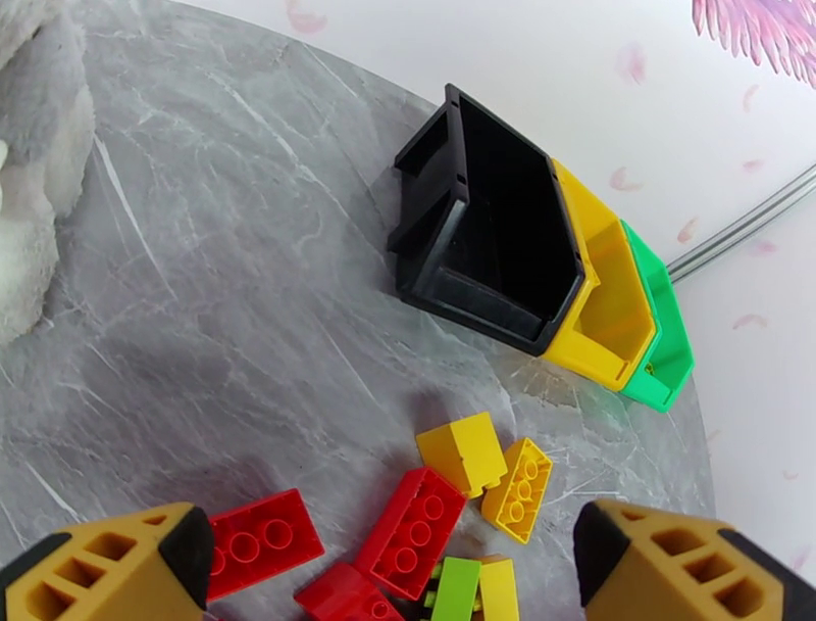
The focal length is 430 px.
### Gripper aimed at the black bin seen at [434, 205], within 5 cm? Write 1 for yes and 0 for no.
1

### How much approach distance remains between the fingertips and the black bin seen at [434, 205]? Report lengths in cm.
The forward offset of the black bin seen at [434, 205] from the gripper's fingertips along the gripper's pointing direction is 19.2 cm.

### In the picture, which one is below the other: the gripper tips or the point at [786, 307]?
In the picture, the gripper tips are below the point at [786, 307].

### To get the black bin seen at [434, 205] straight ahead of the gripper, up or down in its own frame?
For pointing at the black bin seen at [434, 205], the required vertical shift in the end effector's frame is up.

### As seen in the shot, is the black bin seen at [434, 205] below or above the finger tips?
In the shot, the black bin seen at [434, 205] is above the finger tips.

